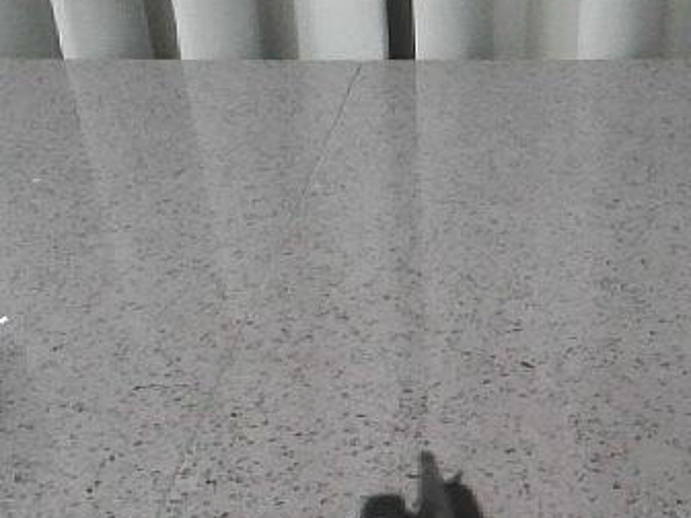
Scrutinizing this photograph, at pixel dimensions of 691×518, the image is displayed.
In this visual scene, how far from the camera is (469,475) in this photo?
0.347 meters

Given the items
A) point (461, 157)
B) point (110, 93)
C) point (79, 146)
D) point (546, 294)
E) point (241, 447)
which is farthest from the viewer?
point (110, 93)

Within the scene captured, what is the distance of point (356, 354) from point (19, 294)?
166 millimetres

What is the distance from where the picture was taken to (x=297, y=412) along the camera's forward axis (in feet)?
1.258

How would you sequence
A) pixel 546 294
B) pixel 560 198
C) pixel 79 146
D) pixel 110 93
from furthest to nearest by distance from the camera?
pixel 110 93 > pixel 79 146 > pixel 560 198 > pixel 546 294

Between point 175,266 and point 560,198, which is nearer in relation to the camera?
point 175,266

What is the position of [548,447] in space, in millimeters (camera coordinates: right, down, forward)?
(72, 67, 356)

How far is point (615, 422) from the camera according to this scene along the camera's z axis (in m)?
0.365

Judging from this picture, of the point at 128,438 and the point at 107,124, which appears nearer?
the point at 128,438

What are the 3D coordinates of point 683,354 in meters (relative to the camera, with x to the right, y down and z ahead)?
(0.135, 0.038, 0.396)

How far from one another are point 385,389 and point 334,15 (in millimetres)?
402

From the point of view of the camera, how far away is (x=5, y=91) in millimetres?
708

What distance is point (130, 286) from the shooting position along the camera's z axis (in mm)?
472

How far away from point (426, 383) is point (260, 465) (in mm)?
75

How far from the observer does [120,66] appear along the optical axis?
2.428 ft

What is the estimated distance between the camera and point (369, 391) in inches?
15.41

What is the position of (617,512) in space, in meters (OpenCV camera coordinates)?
(0.089, 0.083, 0.325)

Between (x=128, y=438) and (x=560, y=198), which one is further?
(x=560, y=198)

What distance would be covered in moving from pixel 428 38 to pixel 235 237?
292mm

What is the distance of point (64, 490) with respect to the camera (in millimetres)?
356

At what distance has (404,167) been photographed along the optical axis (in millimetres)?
565

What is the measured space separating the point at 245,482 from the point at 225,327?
9.9 cm

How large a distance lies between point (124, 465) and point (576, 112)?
1.224 ft
